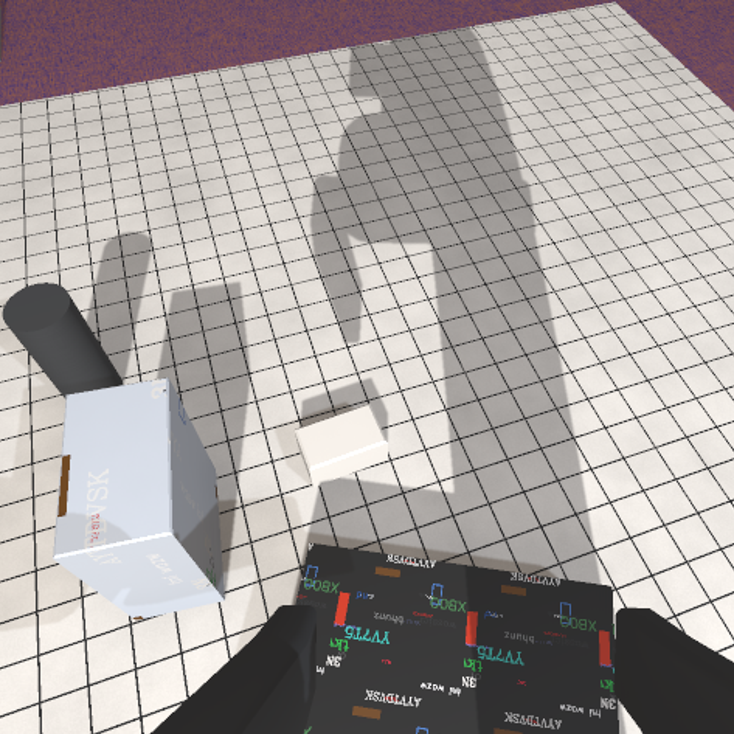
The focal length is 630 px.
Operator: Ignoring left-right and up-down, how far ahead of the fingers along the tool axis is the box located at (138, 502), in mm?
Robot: 80mm.
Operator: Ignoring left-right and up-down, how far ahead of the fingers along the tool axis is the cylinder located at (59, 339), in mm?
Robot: 150mm.
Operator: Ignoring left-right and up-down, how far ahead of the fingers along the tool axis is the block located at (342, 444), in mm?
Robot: 165mm.
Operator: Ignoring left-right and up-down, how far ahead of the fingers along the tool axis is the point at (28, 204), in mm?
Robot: 291mm.
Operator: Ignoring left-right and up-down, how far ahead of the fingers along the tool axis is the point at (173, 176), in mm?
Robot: 308mm.
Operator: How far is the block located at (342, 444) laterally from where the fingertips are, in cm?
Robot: 4.0cm to the left.
